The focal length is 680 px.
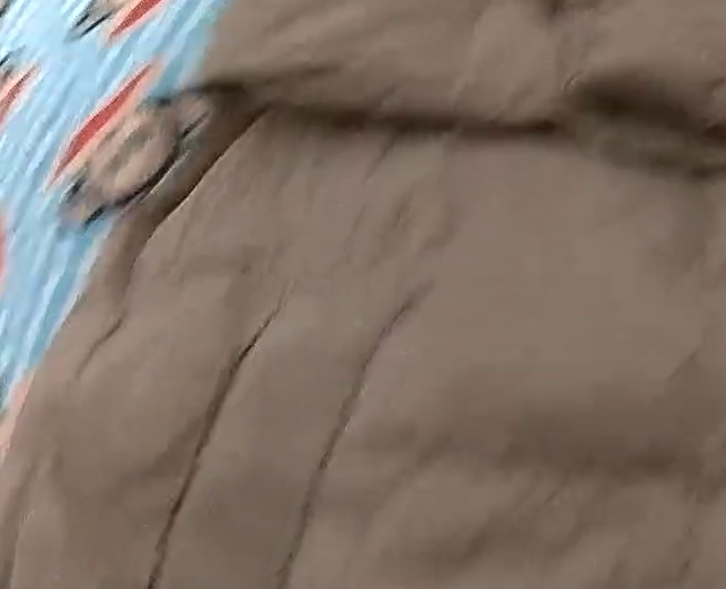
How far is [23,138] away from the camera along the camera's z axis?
1.079 feet

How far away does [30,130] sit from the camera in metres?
0.329

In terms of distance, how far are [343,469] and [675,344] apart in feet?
0.300

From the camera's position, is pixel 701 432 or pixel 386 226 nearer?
pixel 701 432

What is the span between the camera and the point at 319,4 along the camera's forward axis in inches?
8.92

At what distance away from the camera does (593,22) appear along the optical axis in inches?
8.16

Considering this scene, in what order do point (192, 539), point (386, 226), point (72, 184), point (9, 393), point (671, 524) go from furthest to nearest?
point (72, 184)
point (9, 393)
point (386, 226)
point (192, 539)
point (671, 524)

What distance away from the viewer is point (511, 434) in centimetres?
16.3

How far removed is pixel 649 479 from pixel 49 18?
41.8 cm

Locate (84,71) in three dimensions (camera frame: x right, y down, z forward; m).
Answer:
(-0.152, -0.124, 0.335)

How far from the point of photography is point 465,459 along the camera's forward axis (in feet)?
0.539

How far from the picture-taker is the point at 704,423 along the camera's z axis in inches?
5.84

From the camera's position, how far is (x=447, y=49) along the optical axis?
0.212m

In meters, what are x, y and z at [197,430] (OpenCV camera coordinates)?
(-0.048, 0.037, 0.191)

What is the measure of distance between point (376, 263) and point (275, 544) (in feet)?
0.274

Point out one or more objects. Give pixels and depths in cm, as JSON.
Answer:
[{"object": "tan quilted puffer jacket", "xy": [616, 377], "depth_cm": 16.0}]

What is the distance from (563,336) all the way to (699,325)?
3.6 centimetres
